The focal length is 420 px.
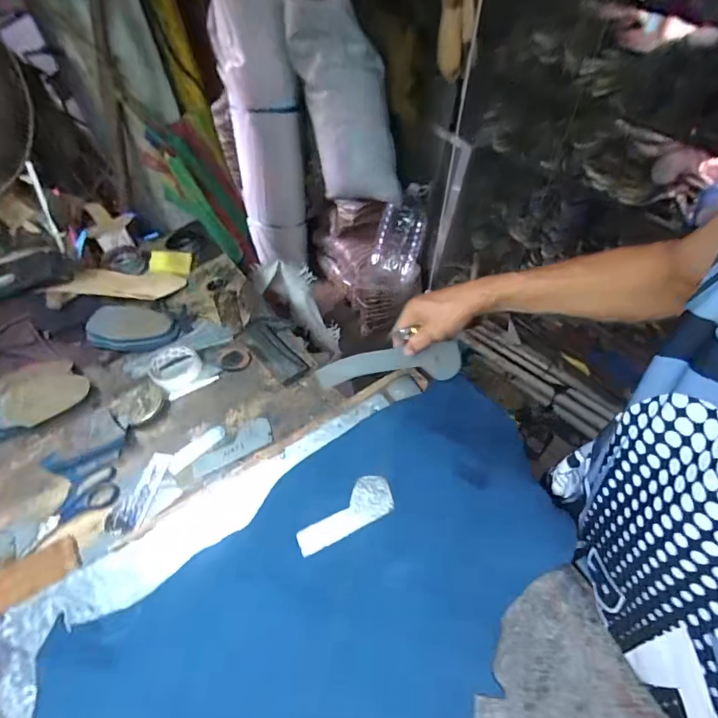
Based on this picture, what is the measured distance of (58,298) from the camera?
0.86 meters

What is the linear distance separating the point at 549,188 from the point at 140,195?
4.256 feet

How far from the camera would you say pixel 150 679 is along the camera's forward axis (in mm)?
451

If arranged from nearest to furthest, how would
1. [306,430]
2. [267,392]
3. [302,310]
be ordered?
[306,430] < [267,392] < [302,310]

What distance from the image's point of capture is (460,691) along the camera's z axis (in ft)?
1.41

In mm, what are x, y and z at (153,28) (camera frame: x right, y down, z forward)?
(-420, -677, 970)

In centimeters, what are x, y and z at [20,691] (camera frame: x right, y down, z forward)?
(-38.2, 37.9, 46.9)

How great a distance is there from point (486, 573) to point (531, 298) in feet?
1.11

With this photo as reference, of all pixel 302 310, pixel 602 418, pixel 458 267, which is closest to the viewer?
pixel 302 310

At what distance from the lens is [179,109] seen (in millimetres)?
1059

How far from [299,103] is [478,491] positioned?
1857 millimetres

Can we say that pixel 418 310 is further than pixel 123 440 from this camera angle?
No

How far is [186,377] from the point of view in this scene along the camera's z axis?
753mm

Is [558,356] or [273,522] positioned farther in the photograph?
[558,356]

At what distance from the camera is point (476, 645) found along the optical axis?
454mm

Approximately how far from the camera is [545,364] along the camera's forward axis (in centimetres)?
167.7

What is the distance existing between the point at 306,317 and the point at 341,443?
0.63 m

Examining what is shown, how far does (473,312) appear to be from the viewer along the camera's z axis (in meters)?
0.52

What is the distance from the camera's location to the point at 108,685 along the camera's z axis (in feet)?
1.49

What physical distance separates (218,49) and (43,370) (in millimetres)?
1523

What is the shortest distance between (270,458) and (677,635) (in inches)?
19.65

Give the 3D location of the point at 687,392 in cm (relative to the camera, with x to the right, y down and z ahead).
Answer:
(22.3, 2.4, 27.0)

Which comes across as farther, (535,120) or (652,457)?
(535,120)
